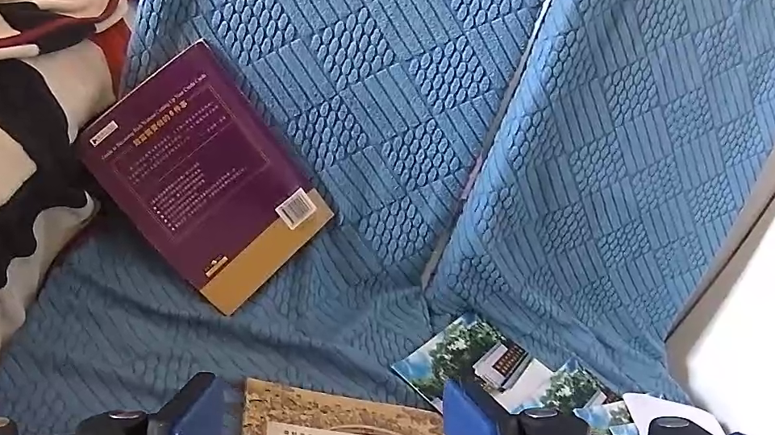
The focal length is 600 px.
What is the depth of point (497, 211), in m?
0.608
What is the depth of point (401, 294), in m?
0.657
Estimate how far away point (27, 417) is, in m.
0.389
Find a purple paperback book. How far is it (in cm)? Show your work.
Position in the image: (185, 155)
Edge pixels: (134, 88), (276, 271)
Apparent size = sqrt((276 - 134)^2 + (271 - 88)^2) = 232 px
Real size ≈ 22.7 cm
Distance from the camera = focal length * real size / apparent size = 600 * 22.7 / 232 = 58.7 cm
